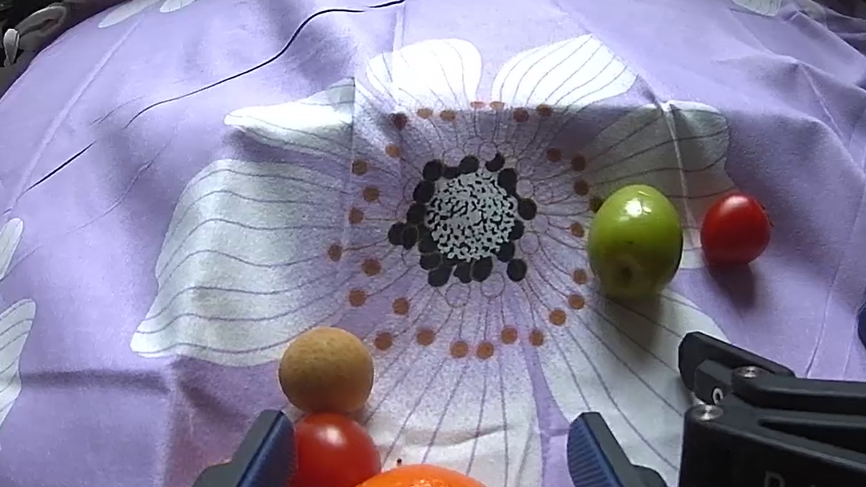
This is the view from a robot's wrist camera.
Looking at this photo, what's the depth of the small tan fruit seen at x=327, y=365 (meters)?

Its depth is about 0.131 m.

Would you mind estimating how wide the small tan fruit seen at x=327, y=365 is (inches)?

About 1.1 in, judging by the image.

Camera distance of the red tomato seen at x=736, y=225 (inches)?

It's roughly 6.2 in from the lens.

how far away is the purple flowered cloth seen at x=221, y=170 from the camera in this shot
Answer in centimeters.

16.5 cm.

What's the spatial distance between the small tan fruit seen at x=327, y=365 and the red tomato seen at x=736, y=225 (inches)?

About 6.0 in, straight-line.

